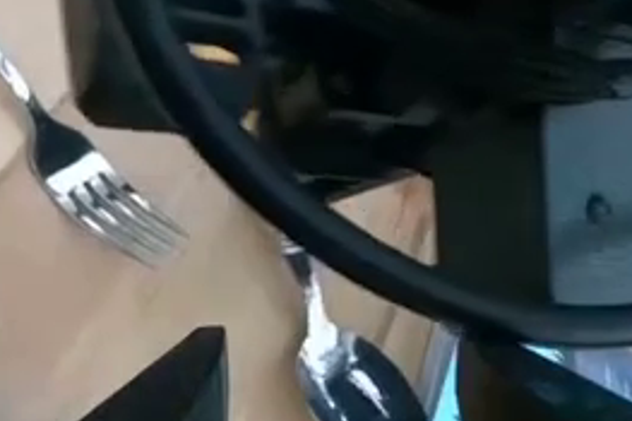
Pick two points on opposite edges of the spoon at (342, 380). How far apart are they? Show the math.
Actual size ≈ 3.2 cm
Edges: (308, 408), (381, 349)
Size in the image = √((381 − 308)² + (408 − 349)²) = 94 px
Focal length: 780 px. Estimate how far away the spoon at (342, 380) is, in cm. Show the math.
Depth = focal length × actual size / size in the image = 780 × 3.2 / 94 = 26.6 cm
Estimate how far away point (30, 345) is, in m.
0.216
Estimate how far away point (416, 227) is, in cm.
30.4
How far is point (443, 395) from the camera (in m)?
0.267
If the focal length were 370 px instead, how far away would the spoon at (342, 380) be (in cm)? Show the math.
Depth = focal length × actual size / size in the image = 370 × 3.2 / 94 = 12.6 cm
